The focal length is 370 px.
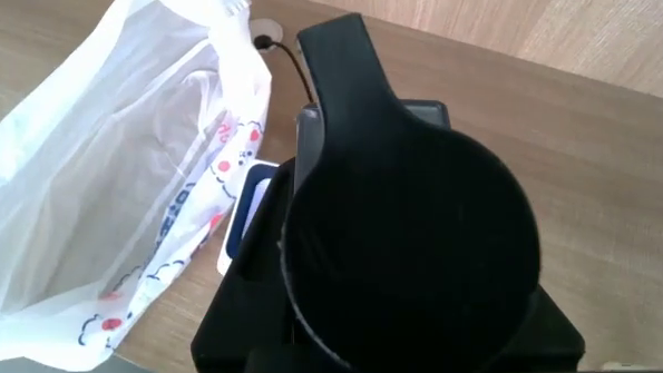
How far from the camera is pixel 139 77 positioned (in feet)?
1.277

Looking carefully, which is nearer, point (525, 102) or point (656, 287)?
point (656, 287)

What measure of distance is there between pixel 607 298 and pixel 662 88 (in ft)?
0.900

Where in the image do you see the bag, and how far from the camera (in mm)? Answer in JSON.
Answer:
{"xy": [117, 189], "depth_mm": 402}

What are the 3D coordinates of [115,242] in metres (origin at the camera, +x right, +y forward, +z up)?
(-0.231, 0.384, -0.059)

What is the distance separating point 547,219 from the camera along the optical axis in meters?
0.397

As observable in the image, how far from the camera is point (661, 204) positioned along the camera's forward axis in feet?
1.327

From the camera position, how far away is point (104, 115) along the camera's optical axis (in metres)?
0.383

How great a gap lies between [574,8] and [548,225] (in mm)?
242

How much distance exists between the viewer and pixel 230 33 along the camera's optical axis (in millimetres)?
343

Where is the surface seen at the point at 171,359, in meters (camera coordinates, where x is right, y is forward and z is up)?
(-0.152, 0.340, -0.163)

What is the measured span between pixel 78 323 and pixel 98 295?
0.248ft

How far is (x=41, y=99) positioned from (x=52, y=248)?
16.7 cm

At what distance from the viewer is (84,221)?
384mm

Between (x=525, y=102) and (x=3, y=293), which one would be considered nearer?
(x=3, y=293)

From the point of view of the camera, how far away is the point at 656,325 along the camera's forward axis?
1.156 ft

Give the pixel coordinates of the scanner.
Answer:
(250,200)

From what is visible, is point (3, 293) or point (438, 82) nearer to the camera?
point (3, 293)

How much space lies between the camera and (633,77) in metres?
0.445
